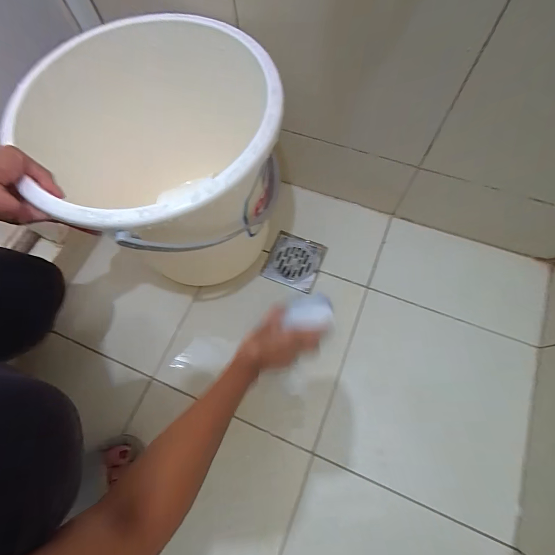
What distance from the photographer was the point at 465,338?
534 mm

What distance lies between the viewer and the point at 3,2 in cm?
41.1

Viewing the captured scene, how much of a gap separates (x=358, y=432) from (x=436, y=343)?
20.3cm

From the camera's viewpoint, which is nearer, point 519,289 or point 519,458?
point 519,458

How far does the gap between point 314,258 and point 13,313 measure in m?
0.484

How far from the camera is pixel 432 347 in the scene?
0.542m

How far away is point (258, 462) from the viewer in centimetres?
49.6

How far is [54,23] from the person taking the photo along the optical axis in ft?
1.544

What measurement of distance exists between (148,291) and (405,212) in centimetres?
52.8

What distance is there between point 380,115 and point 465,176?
171mm

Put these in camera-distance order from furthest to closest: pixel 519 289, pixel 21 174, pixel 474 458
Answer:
pixel 519 289, pixel 474 458, pixel 21 174

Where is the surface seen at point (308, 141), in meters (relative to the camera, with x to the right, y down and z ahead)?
(0.054, -0.240, 0.549)

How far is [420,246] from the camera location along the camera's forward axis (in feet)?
2.100

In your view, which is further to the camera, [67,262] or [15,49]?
[67,262]

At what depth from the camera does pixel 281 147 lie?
589 mm

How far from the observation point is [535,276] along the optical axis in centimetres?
57.7

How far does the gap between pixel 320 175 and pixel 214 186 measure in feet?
1.169

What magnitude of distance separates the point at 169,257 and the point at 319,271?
1.016ft

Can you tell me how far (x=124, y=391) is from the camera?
1.910 ft

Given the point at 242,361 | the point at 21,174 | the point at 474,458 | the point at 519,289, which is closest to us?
the point at 21,174

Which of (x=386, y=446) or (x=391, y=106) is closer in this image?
(x=391, y=106)

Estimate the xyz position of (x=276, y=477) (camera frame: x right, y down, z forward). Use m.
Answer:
(-0.001, 0.311, 0.485)

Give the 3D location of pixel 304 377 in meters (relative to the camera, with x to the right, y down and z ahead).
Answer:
(0.047, 0.174, 0.543)
